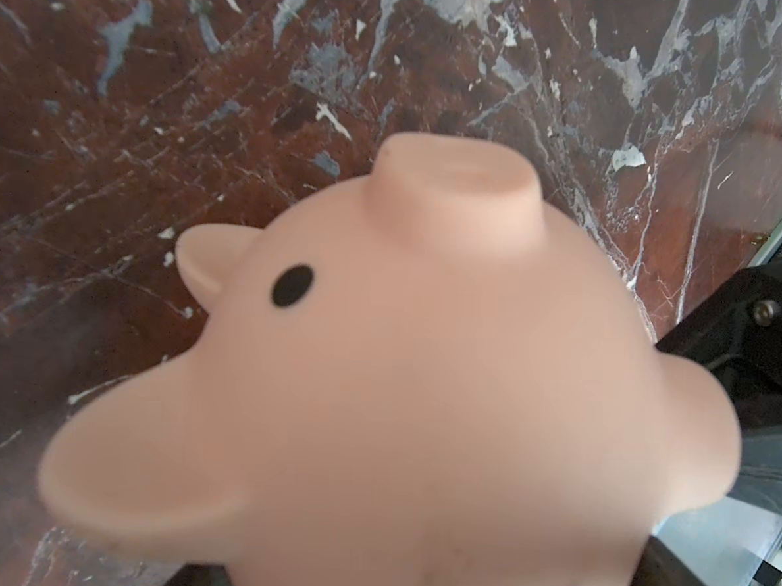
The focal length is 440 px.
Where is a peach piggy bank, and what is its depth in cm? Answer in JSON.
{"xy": [423, 436], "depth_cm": 5.9}
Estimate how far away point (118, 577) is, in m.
0.129
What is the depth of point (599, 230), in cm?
21.6
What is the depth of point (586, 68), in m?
0.182
